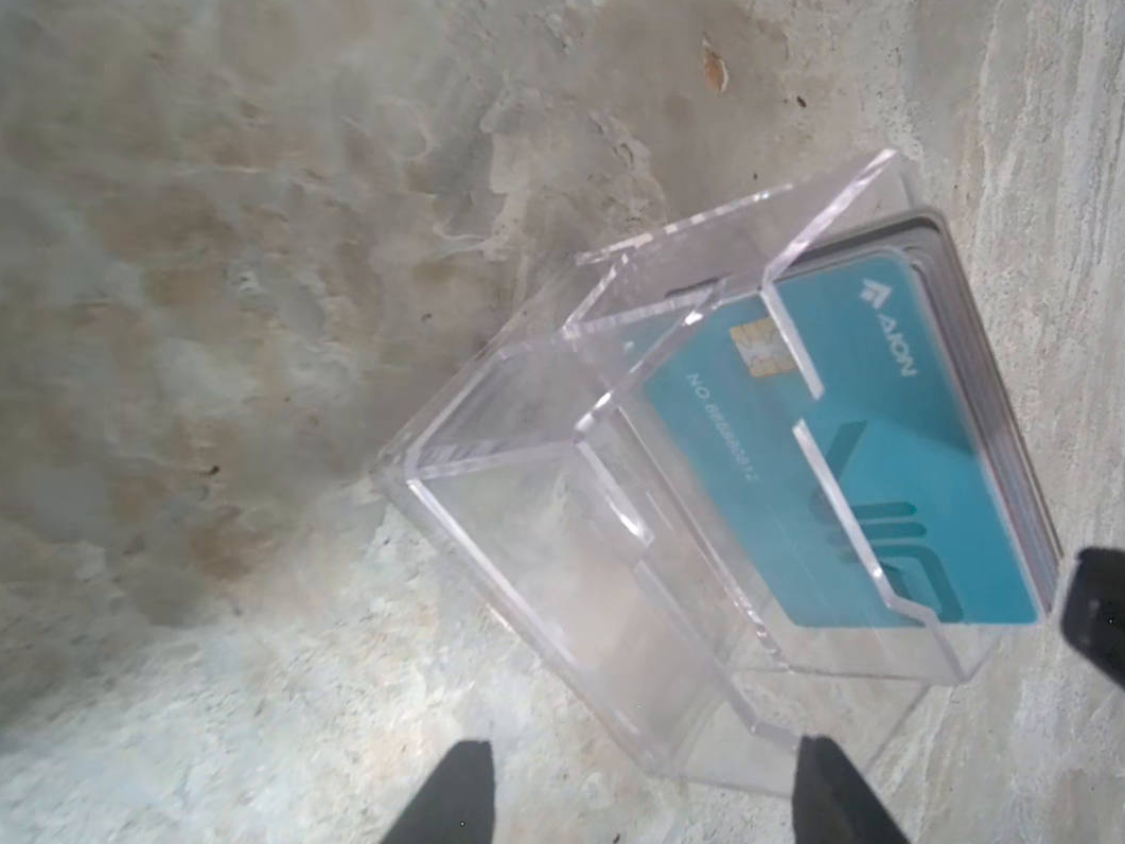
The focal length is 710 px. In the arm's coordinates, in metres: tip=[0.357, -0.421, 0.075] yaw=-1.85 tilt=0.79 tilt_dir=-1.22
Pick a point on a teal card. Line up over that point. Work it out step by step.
Teal card: pixel (888, 421)
Where the gripper would land: (473, 634)
Offset right in the image ≈ 0.049 m
Offset up in the image ≈ 0.040 m
Image right, in the arm's axes = (cos(yaw), sin(yaw)) = (cos(-1.85), sin(-1.85)) = (-0.276, -0.961)
Image up, in the arm's axes = (-sin(yaw), cos(yaw)) = (0.961, -0.276)
Move = offset right · image right + offset up · image up = 0.049 · (-0.276, -0.961) + 0.040 · (0.961, -0.276) = (0.025, -0.058) m
Target = tip + move = (0.357, -0.421) + (0.025, -0.058) = (0.382, -0.479) m
Distance to move = √(0.025² + (-0.058)²) = 0.063 m
Already lined up (within 0.02 m)? 0.063 ≥ 0.02, so no
